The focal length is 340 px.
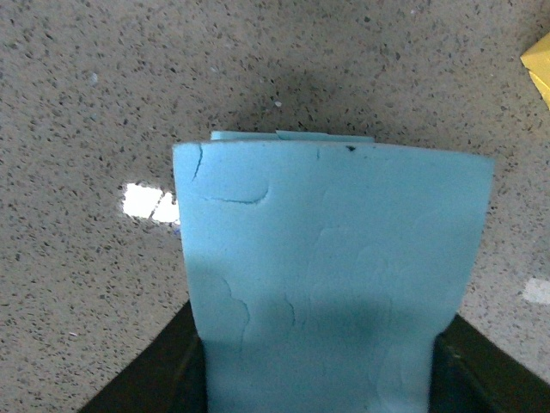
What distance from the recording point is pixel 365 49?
175 mm

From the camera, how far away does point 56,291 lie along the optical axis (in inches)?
7.36

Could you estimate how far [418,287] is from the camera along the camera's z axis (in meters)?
0.069

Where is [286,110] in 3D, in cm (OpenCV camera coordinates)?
(0.6, -5.2, 17.8)

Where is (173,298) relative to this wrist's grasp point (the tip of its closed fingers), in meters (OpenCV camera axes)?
(-0.068, 0.031, 0.093)

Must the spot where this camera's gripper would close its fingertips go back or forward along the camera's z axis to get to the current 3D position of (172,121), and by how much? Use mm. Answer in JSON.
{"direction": "forward", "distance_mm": 72}

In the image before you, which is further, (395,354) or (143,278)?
(143,278)

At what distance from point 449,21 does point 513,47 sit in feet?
0.128

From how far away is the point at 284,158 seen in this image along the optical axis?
0.063 meters

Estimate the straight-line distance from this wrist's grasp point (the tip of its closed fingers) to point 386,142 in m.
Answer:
0.112

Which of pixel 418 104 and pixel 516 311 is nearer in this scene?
pixel 418 104

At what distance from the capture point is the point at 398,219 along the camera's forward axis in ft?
0.215

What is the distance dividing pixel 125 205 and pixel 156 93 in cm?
6.0

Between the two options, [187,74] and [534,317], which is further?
[534,317]

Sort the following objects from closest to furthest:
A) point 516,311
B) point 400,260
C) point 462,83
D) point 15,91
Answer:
point 400,260 → point 15,91 → point 462,83 → point 516,311

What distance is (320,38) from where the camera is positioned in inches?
6.77

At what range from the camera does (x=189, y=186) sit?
6.5cm

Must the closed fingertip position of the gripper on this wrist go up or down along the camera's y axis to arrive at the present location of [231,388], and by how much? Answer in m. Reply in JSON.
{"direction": "down", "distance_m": 0.019}

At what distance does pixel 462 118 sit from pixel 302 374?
17.4 centimetres

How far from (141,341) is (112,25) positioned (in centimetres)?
16.8

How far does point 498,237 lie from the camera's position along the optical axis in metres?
0.205

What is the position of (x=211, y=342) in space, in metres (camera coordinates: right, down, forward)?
(-0.013, 0.026, 0.069)

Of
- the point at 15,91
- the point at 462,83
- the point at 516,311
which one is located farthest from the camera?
the point at 516,311

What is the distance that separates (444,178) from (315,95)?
0.125 meters

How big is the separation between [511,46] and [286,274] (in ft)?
0.643

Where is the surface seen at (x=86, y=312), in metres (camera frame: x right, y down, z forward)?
(-0.106, 0.057, 0.191)

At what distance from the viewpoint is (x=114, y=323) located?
0.195m
